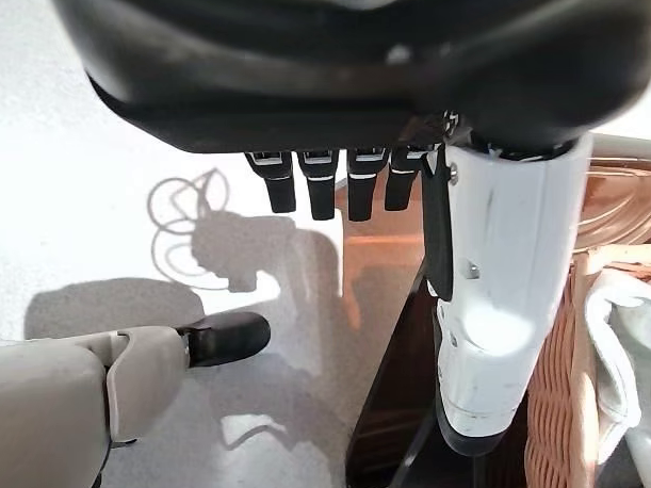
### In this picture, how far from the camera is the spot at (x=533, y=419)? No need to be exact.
~0.21 m

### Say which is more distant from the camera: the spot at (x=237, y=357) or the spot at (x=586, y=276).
The spot at (x=237, y=357)

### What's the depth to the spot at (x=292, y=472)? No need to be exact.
~0.47 m

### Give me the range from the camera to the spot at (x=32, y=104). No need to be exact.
~0.46 m

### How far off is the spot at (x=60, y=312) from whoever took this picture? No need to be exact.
~0.43 m

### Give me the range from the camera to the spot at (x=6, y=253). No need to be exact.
~0.43 m

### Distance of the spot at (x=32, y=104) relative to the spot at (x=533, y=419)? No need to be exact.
~0.64 m

